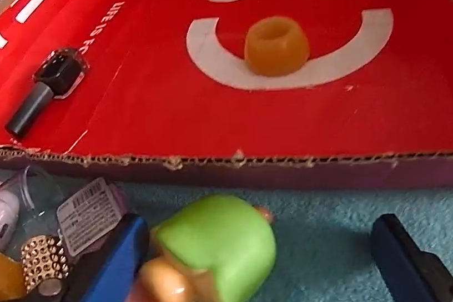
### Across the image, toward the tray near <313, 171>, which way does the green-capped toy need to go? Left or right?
right

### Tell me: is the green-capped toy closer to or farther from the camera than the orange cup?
closer

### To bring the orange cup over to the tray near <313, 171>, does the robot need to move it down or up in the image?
down

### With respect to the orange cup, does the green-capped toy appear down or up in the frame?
down

